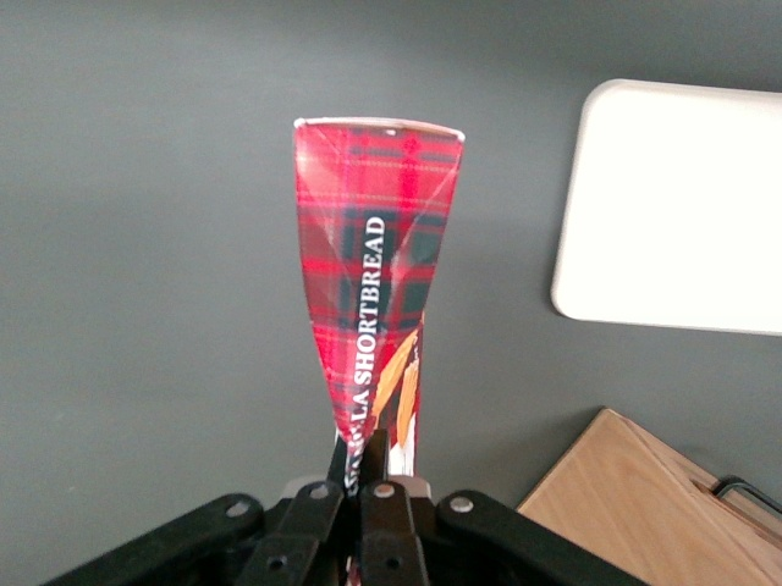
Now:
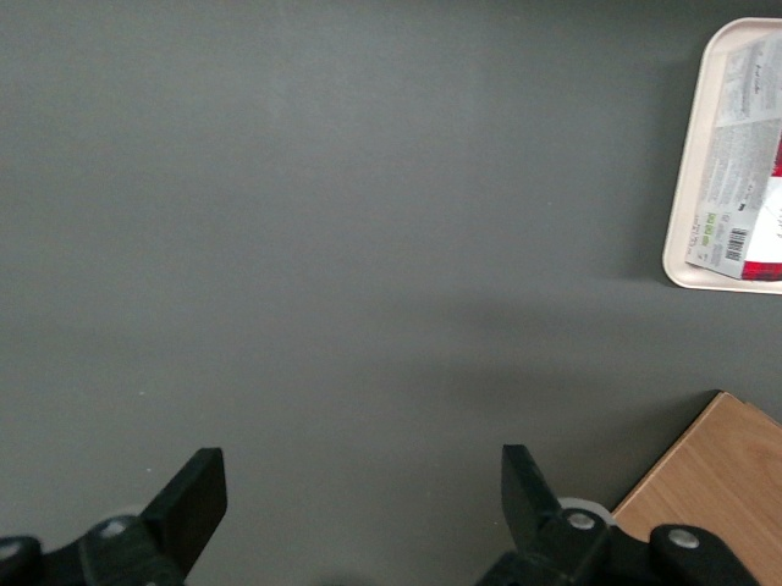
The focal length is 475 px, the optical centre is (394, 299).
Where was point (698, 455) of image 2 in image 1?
[581, 467]
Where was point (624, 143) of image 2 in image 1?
[516, 185]
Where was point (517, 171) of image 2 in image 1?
hidden
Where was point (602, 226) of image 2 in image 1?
[498, 261]
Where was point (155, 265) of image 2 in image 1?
[64, 295]
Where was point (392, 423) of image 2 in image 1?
[308, 440]
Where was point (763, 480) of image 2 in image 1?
[625, 492]
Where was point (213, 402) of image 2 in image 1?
[131, 425]
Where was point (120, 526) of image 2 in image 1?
on the gripper
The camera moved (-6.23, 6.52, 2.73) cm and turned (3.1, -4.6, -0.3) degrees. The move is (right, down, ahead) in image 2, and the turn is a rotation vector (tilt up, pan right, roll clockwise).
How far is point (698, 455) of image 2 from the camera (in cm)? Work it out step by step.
In image 1: (581, 467)
Lens distortion: small
Without the rotation = (581, 467) rotated by (-3.1, 4.6, 0.3) degrees = (630, 504)
Disparity in x = 630 - 698 = -68 px
Pixels from centre = 630 - 394 = 236 px
Depth = (focal length · move right - pixels from centre · move ahead) / disparity = (475 · (-6.23) - 236 · 2.73) / (-68) = (-2959.25 - 644.28) / (-68) = -3603.53 / (-68) = 53.0 cm
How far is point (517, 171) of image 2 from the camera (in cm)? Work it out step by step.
In image 1: hidden, so can't triangulate
Depth by eye ≈ 50.3 cm
